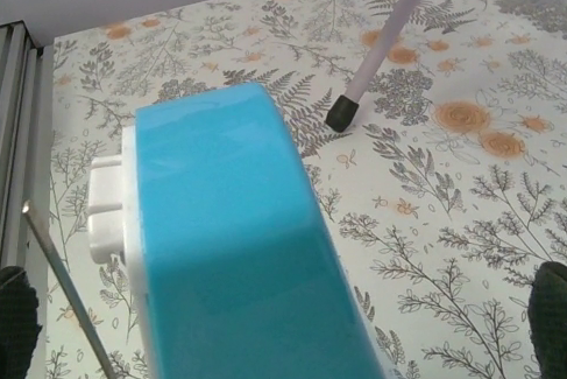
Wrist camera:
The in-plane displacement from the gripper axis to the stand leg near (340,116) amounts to 4.0 cm right and 9.0 cm down.
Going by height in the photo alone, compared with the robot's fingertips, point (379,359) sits lower.
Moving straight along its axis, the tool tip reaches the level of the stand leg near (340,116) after 27.8 cm.
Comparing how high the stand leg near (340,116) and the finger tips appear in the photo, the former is higher.
